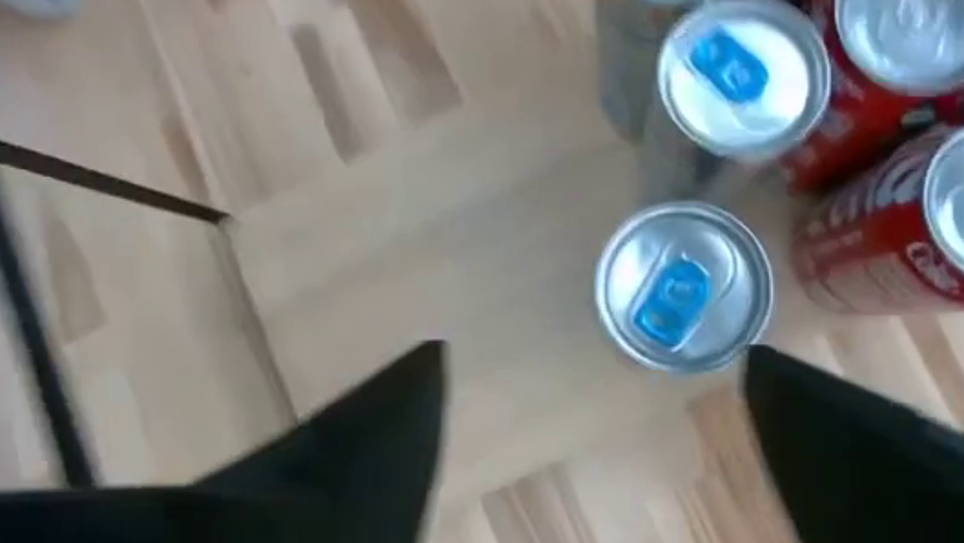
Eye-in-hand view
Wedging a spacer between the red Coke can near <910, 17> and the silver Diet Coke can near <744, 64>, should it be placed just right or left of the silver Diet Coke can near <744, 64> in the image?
Right
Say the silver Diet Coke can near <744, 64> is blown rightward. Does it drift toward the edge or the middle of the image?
The edge
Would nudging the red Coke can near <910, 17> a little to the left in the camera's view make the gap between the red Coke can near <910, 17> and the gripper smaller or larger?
Smaller
